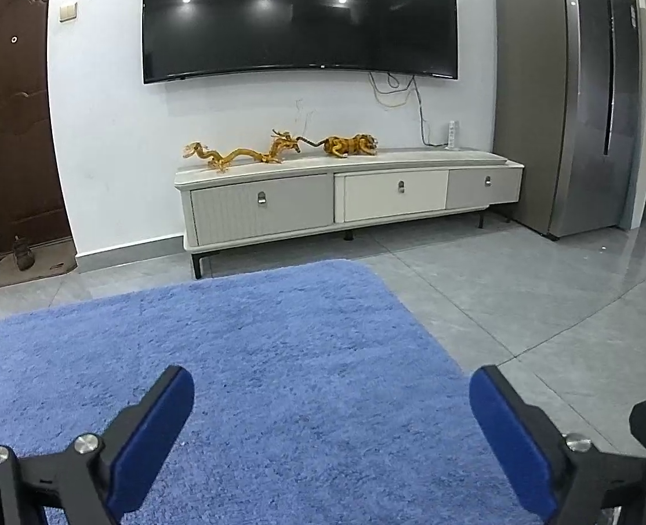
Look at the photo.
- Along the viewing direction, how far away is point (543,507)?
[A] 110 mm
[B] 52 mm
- [B]
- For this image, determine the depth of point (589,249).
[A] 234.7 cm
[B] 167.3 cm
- [B]
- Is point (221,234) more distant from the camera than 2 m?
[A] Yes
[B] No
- [B]
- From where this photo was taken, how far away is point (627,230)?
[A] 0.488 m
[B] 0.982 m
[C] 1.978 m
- [C]
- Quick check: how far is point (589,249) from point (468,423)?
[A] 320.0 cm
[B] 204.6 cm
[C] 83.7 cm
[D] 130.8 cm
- [B]
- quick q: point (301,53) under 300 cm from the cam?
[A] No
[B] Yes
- [B]
